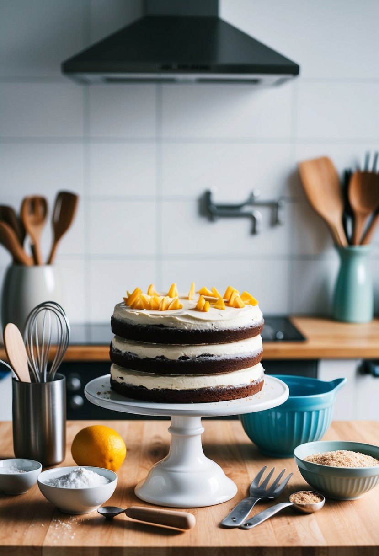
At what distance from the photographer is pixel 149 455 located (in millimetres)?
1270

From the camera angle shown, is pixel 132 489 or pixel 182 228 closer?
pixel 132 489

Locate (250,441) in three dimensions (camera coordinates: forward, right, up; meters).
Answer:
(1.35, 0.14, -0.36)

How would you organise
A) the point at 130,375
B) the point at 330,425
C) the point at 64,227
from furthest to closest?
1. the point at 64,227
2. the point at 330,425
3. the point at 130,375

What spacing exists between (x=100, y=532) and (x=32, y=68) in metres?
2.06

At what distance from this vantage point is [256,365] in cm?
115

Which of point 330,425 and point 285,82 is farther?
point 285,82

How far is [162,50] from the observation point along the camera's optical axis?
6.71ft

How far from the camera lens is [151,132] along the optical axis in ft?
8.32

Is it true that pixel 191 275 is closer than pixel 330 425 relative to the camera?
No

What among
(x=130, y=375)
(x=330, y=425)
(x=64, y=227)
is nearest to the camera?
(x=130, y=375)

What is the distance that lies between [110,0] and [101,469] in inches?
79.8

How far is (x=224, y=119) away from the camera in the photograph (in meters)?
2.54

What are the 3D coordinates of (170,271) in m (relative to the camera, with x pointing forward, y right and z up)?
(2.60, -0.08, 0.03)

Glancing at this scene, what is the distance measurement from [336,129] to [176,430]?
6.07ft

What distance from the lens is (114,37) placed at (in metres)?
2.14

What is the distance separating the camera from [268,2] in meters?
2.49

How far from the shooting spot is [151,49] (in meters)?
2.05

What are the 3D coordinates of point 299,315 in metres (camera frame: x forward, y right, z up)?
(2.65, 0.48, -0.16)

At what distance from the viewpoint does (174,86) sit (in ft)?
8.23

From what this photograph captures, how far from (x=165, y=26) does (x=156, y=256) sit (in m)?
0.91

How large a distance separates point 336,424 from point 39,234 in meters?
1.34

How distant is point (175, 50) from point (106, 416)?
1269 millimetres
